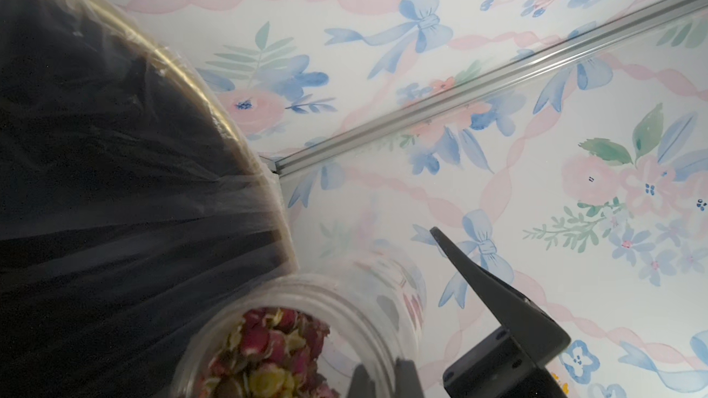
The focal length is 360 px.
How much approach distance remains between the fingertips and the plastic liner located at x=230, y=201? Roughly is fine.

109mm

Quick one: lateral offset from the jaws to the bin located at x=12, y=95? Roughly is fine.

left 154mm

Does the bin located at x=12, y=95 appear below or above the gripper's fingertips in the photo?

above

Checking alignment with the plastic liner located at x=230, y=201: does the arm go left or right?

left

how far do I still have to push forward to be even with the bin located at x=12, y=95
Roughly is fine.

86mm

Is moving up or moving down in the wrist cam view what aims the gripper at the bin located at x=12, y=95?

up

